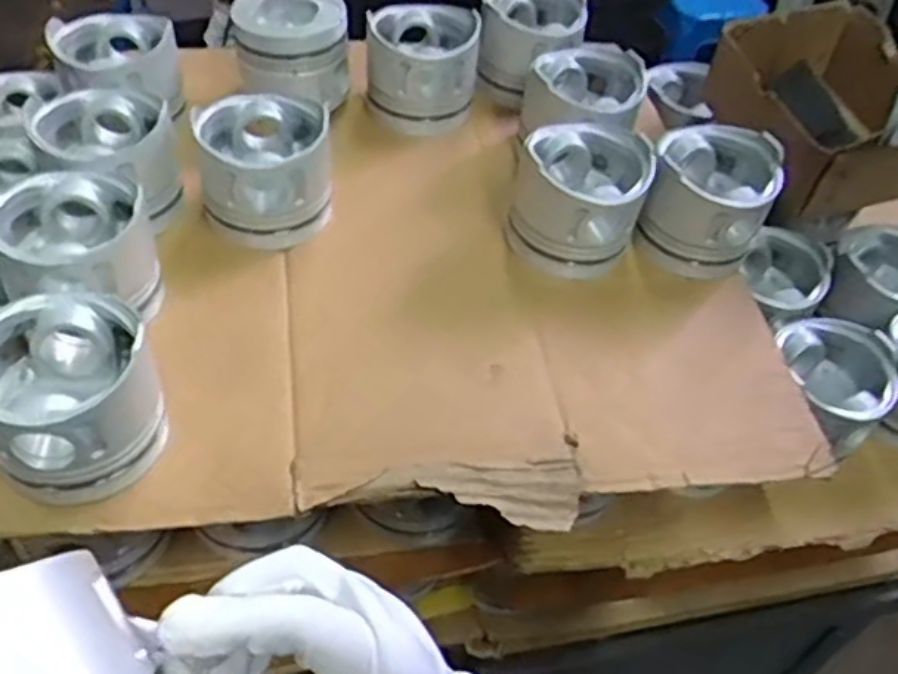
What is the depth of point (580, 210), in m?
0.67
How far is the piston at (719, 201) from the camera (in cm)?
71.6
